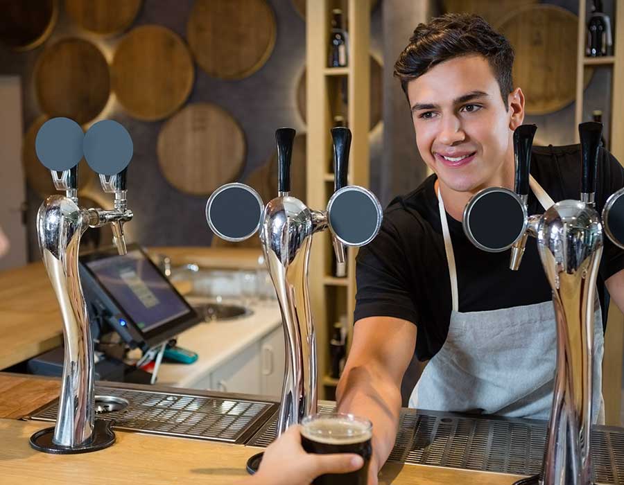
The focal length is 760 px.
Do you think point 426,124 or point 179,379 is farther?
point 179,379

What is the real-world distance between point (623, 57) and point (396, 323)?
2.38m

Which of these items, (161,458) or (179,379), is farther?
(179,379)

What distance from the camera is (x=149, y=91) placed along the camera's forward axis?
564cm

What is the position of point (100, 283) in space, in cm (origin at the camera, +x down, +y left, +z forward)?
(12, 61, 220)

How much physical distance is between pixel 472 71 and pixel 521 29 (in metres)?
3.03

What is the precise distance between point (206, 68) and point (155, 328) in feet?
11.6

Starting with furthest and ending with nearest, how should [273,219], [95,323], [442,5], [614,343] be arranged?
[442,5] > [614,343] > [95,323] > [273,219]

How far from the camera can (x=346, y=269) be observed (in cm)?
389

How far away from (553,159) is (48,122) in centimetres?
115

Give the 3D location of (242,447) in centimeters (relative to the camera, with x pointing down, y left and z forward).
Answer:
(37, 13, 136)

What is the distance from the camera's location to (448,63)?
155 centimetres

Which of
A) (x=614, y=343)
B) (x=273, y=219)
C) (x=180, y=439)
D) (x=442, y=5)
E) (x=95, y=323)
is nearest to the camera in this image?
(x=273, y=219)

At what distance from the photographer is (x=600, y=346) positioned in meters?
1.78

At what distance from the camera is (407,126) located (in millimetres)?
3416

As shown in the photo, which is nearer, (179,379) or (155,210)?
(179,379)

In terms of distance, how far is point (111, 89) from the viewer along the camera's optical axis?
5.76 m

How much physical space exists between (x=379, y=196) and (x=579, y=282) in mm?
3786

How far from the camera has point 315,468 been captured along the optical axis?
0.95m

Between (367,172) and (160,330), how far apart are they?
198 cm

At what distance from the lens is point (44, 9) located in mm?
5789

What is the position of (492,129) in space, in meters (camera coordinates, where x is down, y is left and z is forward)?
(-0.24, -0.38, 1.57)

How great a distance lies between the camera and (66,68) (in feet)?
19.1
